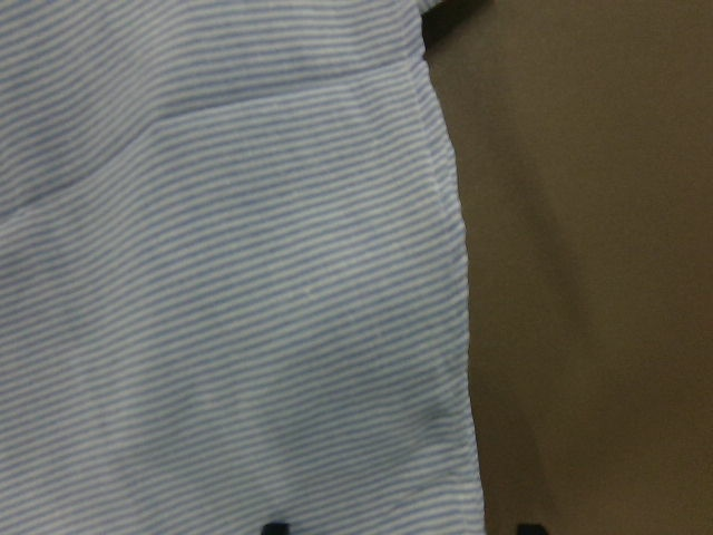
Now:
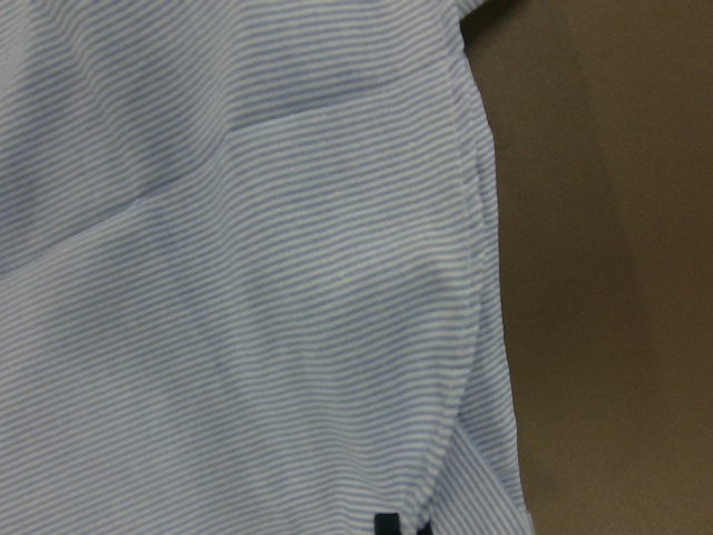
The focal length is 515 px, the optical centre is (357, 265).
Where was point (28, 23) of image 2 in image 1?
out of view
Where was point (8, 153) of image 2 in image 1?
out of view
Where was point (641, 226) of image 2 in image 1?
[628, 259]
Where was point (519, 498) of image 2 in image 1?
out of view
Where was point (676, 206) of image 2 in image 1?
[667, 236]
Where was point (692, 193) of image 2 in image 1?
[684, 221]
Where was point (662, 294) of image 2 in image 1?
[655, 338]
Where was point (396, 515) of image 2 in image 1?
out of view
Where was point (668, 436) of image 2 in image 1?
[669, 506]
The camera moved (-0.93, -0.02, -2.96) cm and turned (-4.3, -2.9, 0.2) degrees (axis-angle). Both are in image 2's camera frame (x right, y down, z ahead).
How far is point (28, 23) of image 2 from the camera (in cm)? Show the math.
In image 1: out of view, so can't triangulate
Depth by eye ≈ 19.9 cm
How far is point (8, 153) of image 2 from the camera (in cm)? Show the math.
In image 1: out of view, so can't triangulate
Depth by eye ≈ 20.2 cm
